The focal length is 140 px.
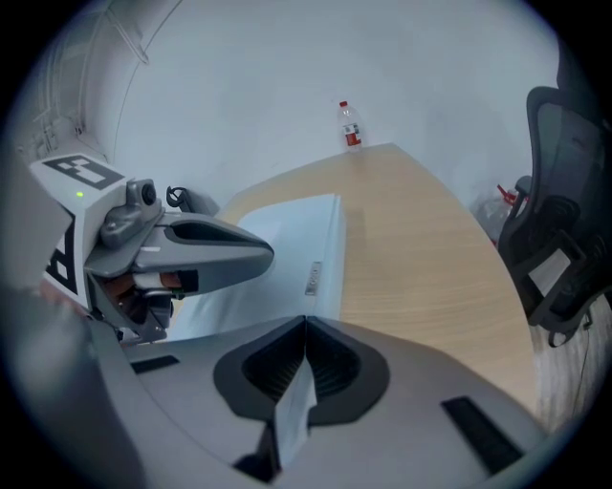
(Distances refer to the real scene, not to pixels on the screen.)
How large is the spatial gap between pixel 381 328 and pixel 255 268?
0.140 meters

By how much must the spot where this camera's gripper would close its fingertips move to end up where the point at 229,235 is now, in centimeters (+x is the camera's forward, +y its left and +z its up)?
(1.3, 6.4, 6.0)

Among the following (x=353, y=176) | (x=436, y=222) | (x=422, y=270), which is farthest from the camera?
(x=353, y=176)

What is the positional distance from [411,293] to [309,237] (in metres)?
0.141

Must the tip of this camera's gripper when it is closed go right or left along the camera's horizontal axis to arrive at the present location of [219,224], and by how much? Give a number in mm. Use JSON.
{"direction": "left", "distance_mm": 75}

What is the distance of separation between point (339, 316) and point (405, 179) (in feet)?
1.173

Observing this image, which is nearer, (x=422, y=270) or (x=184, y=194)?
(x=422, y=270)

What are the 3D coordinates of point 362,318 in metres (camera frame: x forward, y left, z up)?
(0.146, -0.062, -0.085)

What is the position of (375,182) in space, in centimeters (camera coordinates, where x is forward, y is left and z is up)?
(34.1, -17.6, 15.9)

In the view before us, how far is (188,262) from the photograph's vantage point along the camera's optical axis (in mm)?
71

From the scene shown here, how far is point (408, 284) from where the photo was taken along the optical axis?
0.151 metres

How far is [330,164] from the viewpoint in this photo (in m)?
0.572

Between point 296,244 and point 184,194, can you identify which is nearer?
point 296,244

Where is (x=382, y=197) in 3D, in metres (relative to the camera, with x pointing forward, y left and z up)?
(0.287, -0.164, 0.101)

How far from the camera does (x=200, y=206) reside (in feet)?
3.592

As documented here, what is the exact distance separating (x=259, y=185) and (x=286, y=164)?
0.195 metres

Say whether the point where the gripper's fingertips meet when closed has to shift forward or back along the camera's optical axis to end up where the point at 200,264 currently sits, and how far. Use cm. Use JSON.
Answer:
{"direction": "back", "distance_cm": 3.0}

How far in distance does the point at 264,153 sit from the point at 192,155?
1.824ft

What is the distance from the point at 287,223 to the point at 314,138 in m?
0.625

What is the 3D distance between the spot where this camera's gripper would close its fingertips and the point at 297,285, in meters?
0.037

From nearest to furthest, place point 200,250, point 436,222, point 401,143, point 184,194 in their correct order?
1. point 200,250
2. point 436,222
3. point 401,143
4. point 184,194

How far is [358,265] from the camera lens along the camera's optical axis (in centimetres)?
19.8

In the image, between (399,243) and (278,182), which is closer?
(399,243)

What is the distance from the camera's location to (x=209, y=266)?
0.268 feet

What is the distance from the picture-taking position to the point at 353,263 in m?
0.204

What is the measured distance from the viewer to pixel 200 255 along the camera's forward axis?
8.0 centimetres

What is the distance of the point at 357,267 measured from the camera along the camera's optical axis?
196 millimetres
